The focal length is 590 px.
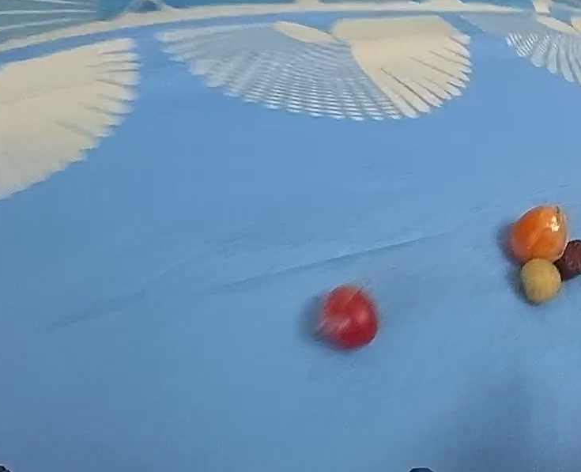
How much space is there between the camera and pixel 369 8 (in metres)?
0.53

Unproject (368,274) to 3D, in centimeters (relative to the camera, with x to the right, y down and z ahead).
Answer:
(4.5, 2.1, 33.4)

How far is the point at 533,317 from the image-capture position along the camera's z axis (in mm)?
327

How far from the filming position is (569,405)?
0.29 meters

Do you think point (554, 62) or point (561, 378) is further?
point (554, 62)

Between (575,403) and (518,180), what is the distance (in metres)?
0.17

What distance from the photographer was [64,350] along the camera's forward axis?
0.934 ft

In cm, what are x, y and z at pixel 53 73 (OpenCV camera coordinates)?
(-18.1, -13.3, 42.5)

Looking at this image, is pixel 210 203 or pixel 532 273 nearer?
pixel 532 273

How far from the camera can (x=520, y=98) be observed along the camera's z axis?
470 mm

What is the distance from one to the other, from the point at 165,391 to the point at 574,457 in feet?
0.71

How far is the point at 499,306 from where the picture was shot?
1.077ft

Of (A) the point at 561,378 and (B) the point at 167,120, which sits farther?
(B) the point at 167,120

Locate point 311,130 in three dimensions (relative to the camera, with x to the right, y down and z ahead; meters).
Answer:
(0.015, -0.075, 0.411)

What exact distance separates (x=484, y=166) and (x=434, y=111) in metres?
0.06

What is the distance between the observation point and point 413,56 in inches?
19.20

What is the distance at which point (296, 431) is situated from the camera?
268mm

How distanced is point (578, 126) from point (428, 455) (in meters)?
0.33

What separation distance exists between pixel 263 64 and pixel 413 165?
14.8 cm

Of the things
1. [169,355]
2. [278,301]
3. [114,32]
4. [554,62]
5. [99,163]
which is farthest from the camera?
[554,62]

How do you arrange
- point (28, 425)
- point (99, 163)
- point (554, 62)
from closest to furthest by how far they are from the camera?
point (28, 425) < point (99, 163) < point (554, 62)

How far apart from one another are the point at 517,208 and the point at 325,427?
212 millimetres

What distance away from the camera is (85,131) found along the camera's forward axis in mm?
394
